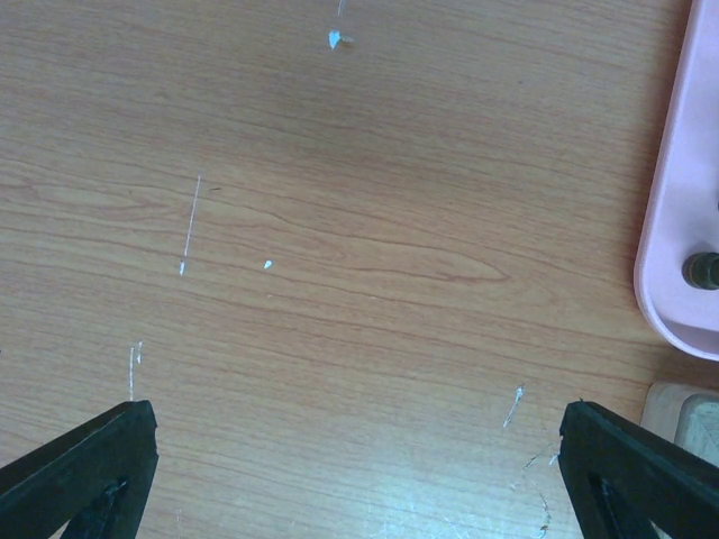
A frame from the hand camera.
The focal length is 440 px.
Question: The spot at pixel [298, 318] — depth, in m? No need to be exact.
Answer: 0.20 metres

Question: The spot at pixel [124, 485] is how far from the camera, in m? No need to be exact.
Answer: 0.08 metres

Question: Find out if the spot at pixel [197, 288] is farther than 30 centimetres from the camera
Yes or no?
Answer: no

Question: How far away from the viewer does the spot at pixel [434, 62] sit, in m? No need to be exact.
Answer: 0.20 metres

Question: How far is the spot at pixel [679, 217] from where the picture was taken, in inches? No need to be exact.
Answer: 8 inches

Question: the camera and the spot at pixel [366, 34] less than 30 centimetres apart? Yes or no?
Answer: yes

